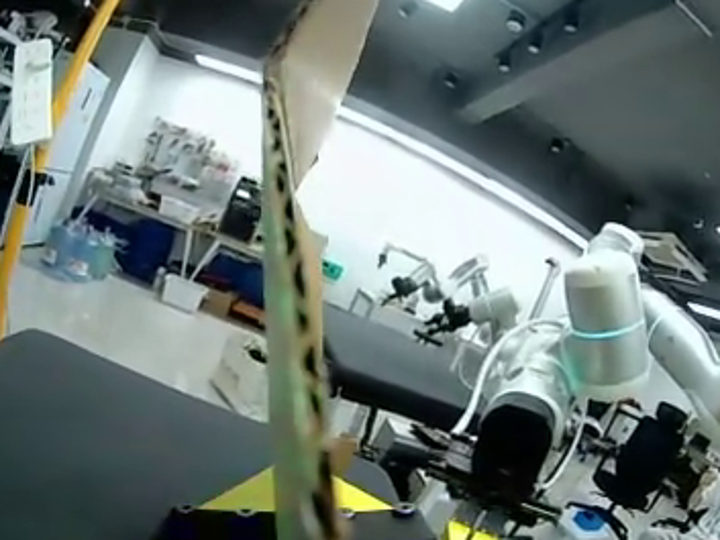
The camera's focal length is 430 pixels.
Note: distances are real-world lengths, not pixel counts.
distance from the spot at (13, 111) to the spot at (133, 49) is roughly 4.15 metres
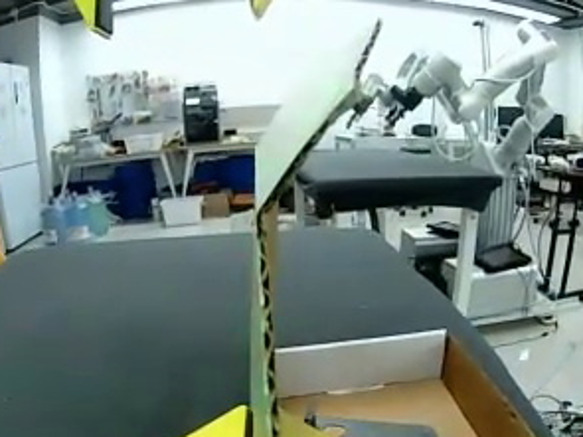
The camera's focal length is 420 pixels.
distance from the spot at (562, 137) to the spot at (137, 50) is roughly 5.75 metres
